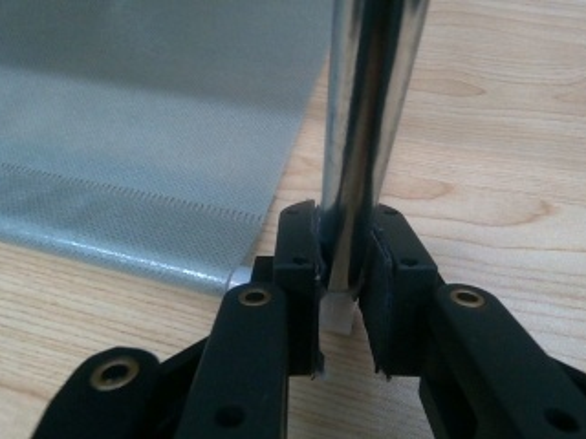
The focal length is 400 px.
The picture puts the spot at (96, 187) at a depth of 14.4 centimeters.
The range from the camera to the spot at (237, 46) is 19.0 centimeters.
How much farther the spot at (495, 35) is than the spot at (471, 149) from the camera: 4.1 centimeters.
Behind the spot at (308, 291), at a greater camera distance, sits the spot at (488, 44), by 11.4 centimeters.
